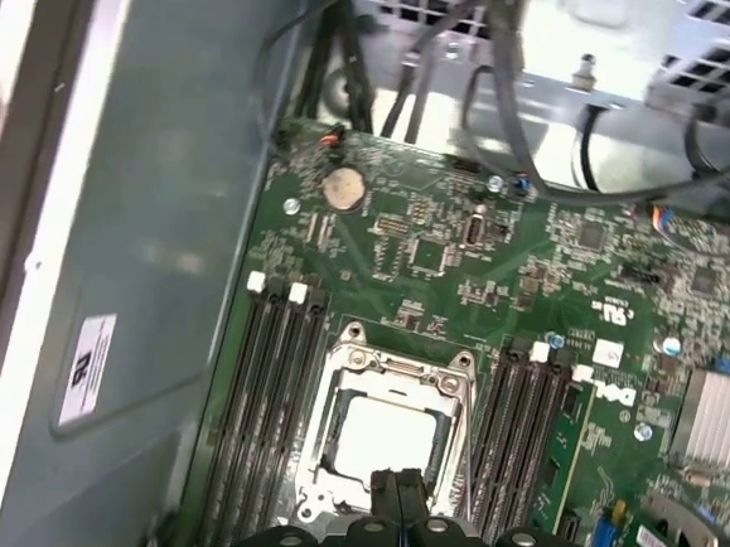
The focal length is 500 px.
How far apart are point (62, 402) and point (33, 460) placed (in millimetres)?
15

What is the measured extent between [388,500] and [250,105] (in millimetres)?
166

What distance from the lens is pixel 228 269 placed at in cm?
23.9

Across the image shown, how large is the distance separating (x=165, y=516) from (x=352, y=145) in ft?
0.676

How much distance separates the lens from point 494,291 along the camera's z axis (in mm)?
245

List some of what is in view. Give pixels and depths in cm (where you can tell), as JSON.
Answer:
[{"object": "loose wires", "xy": [508, 119]}, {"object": "cpu", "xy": [387, 443], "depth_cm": 23.6}, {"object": "green motherboard", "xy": [469, 252], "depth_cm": 24.6}]

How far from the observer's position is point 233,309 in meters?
0.249

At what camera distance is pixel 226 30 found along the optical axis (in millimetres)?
176

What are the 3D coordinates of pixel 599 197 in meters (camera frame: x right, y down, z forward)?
(0.111, -0.036, 0.236)

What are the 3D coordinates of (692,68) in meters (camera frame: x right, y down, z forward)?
(0.152, -0.095, 0.233)

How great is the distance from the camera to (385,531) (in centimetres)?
10.4

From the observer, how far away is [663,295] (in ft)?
0.790

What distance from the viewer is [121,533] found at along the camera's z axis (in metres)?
0.199

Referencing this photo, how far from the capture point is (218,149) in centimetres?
19.4

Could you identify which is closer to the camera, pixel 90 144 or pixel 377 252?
pixel 90 144

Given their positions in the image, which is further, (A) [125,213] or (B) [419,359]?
(B) [419,359]

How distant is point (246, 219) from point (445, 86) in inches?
4.90

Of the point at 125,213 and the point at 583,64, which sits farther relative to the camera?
the point at 583,64
